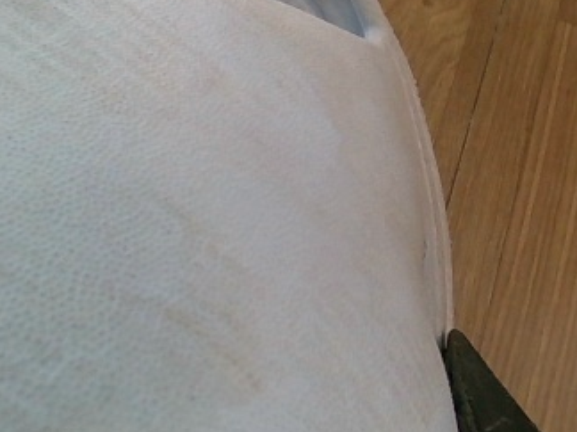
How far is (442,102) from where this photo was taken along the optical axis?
44.9cm

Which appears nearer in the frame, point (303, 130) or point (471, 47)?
point (303, 130)

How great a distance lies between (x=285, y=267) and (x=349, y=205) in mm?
12

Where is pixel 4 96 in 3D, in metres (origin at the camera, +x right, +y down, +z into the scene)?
(-0.025, -0.011, 0.065)

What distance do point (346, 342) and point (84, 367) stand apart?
2.4cm

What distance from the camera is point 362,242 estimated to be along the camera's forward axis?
0.074 m

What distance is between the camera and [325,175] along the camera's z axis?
2.92 inches

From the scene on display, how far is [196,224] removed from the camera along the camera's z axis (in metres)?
0.064

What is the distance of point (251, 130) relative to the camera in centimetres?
7.1

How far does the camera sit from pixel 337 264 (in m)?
0.071

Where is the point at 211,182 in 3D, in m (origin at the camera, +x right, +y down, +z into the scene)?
(-0.007, -0.003, 0.066)

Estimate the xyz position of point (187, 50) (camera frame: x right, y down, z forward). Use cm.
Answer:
(-1.0, -1.6, 7.1)

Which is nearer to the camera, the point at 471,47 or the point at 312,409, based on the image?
the point at 312,409

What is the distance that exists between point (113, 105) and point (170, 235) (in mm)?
13

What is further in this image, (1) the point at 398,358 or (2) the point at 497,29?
(2) the point at 497,29

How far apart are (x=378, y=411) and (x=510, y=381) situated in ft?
1.099

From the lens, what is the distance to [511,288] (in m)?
0.401

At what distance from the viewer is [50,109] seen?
6.5cm

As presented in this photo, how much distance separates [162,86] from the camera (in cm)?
6.8

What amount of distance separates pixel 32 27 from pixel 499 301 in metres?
0.365
